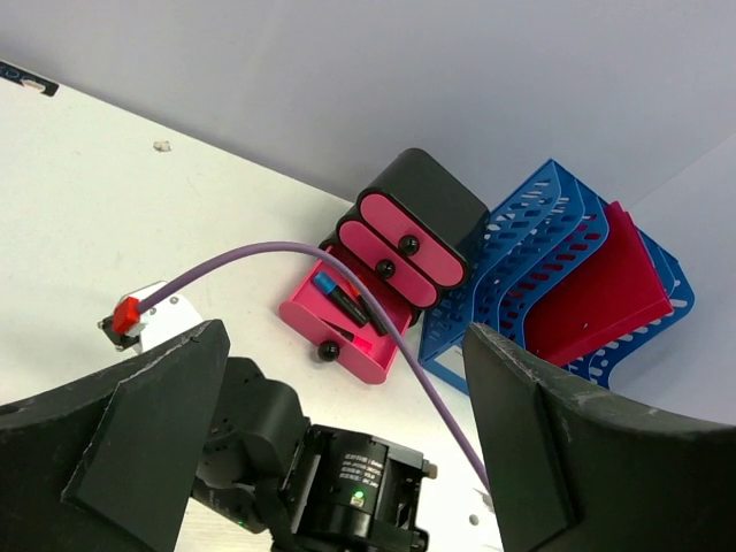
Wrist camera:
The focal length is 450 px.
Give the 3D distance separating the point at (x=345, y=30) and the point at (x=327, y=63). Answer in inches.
Around 2.2 inches, point to point.

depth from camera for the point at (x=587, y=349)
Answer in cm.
64.7 centimetres, roughly.

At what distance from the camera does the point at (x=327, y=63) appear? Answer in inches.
It's about 27.0 inches away.

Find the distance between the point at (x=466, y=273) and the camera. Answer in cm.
Close to 63.7 centimetres.

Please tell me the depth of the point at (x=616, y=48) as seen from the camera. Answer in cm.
The point at (x=616, y=48) sits about 70.7 centimetres away.

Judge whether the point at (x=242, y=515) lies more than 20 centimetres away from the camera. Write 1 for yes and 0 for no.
1

